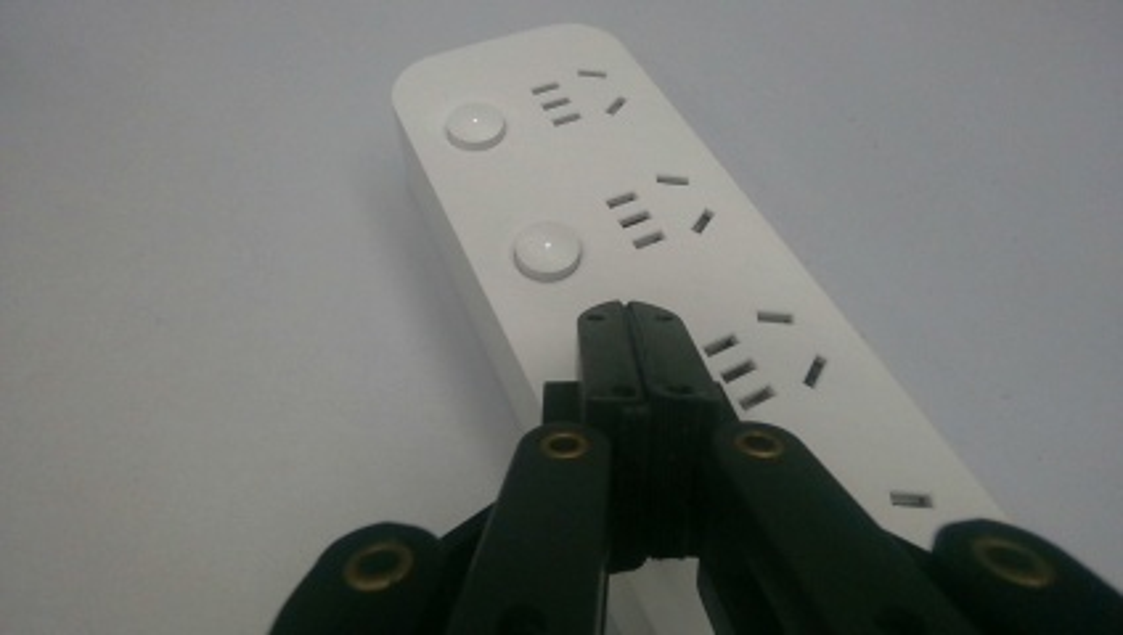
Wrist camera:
**Question:** What distance separates the button at pixel (546, 244) from the camera? Round it. Write numbers in words.
**Answer:** twelve centimetres

